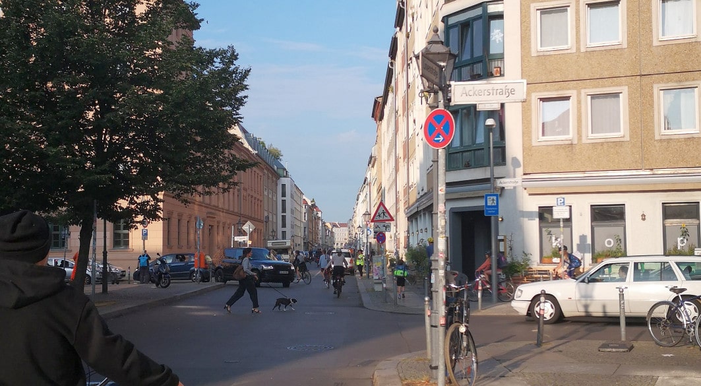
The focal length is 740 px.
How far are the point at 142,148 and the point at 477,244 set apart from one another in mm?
14537

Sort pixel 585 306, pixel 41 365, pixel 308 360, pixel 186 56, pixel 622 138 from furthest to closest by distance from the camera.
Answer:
pixel 622 138 → pixel 186 56 → pixel 585 306 → pixel 308 360 → pixel 41 365

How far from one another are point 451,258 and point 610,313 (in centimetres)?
1208

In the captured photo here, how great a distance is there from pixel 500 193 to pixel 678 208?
583cm

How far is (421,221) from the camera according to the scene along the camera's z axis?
38.7m

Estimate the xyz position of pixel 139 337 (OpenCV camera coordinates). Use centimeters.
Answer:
(-423, 290, 1481)

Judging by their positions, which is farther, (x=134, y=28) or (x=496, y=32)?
(x=496, y=32)

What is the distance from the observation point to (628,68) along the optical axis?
80.5 ft

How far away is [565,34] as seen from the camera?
25.5m

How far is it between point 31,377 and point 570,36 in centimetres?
2491

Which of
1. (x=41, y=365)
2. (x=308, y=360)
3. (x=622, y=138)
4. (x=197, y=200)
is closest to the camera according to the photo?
(x=41, y=365)

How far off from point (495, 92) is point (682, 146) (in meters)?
18.3

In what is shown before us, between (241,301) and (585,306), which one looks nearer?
(585,306)

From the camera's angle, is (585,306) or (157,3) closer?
(585,306)

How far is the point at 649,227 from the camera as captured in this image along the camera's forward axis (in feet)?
80.5

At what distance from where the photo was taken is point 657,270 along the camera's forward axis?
1585 cm

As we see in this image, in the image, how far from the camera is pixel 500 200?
25922mm

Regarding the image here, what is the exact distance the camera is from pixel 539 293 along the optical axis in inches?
665

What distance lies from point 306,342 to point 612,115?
1564 centimetres

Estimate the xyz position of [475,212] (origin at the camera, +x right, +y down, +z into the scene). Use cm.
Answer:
(486, 75, 2880)

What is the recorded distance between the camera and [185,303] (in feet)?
80.8

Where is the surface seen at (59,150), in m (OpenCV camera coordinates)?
(-7.08, -1.04, 17.97)

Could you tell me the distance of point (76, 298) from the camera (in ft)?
9.36
